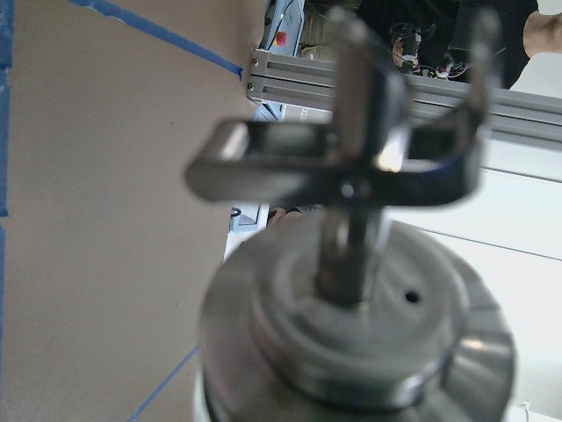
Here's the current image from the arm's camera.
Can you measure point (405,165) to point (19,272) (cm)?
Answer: 24.5 centimeters
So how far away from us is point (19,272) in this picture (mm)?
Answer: 249 millimeters
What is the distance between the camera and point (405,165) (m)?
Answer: 0.108 meters
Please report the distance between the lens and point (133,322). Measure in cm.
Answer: 40.5 centimeters
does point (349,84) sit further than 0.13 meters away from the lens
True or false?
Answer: False
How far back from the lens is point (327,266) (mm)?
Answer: 122 millimeters
